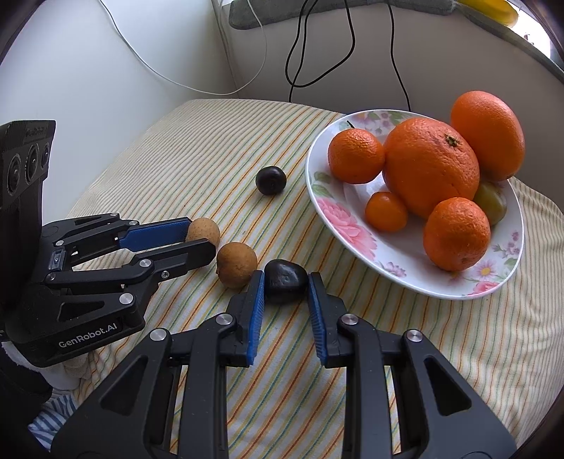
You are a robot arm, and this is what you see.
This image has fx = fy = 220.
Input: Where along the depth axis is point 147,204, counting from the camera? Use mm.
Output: 193 millimetres
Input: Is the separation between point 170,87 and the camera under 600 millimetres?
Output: yes
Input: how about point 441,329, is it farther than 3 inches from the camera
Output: yes
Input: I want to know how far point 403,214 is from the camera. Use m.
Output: 0.117 metres
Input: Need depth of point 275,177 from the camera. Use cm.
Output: 16.2 centimetres
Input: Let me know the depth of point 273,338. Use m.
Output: 0.109 metres
